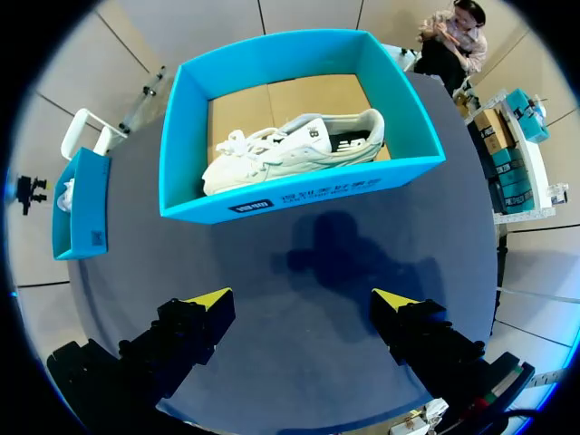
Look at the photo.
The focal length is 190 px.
(1) From the camera, how far is pixel 340,333, in centimeters? No need to be exact. Use a full sentence.
Solution: By my estimate, pixel 340,333 is 31 cm from the camera.
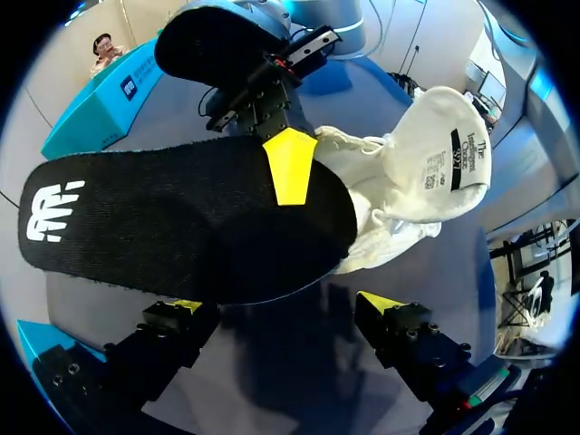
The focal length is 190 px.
(2) From the camera, how far is pixel 157,307, in centimeters? No need to be exact. Use a full sentence.
Solution: By my estimate, pixel 157,307 is 6 cm from the camera.
